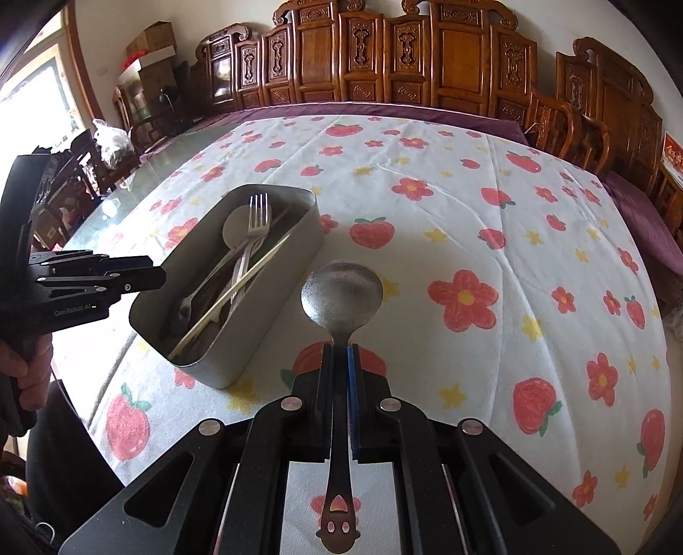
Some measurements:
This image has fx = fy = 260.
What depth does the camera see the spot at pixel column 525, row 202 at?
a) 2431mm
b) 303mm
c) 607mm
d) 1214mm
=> b)
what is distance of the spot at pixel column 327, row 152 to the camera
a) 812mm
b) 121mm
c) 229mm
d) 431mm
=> d)
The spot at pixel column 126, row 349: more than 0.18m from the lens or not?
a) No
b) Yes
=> b)
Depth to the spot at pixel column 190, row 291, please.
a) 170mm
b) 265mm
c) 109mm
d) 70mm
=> b)
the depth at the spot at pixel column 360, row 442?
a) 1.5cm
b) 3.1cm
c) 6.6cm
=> c)
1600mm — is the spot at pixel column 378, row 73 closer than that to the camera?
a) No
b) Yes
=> b)
